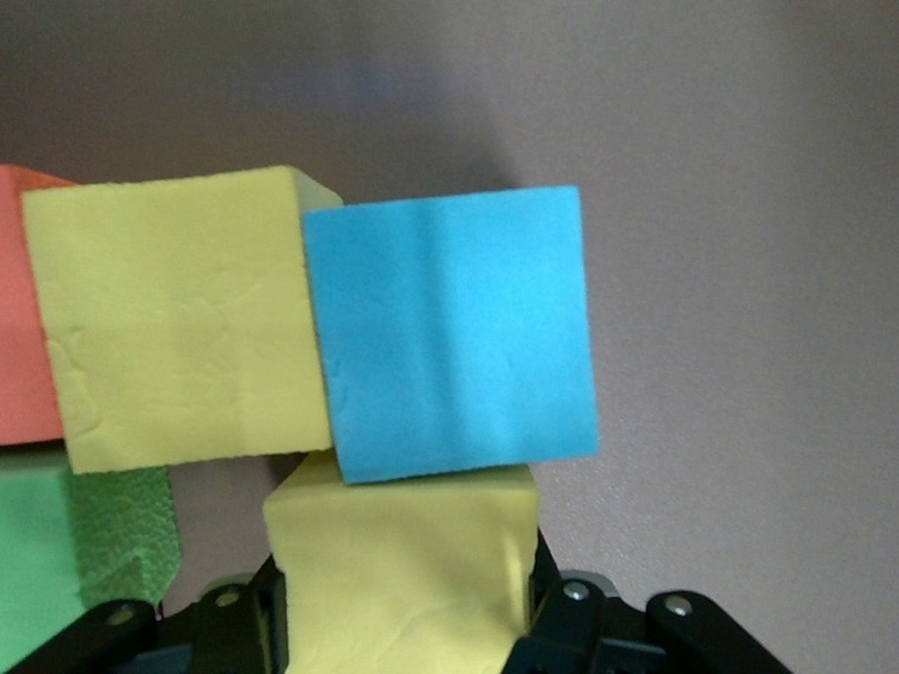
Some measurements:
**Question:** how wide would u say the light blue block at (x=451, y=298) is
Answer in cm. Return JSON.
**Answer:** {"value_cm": 5.9}

